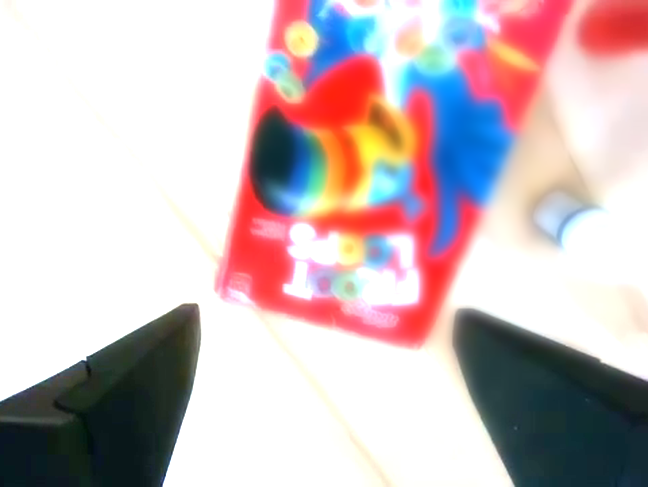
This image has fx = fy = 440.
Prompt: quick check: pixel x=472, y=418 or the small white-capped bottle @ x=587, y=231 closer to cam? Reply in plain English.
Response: Pretty sure it's the small white-capped bottle @ x=587, y=231.

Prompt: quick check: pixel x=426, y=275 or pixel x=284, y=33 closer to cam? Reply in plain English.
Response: Pretty sure it's pixel x=284, y=33.

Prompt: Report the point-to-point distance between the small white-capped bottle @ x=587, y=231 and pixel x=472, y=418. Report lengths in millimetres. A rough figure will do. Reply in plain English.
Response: 111 mm or so.

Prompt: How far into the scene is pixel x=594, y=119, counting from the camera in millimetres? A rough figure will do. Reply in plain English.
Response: That's 161 mm.

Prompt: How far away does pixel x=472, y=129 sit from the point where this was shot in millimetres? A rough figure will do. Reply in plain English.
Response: Close to 124 mm.

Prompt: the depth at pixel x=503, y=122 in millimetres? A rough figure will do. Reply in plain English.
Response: I'd say 123 mm.

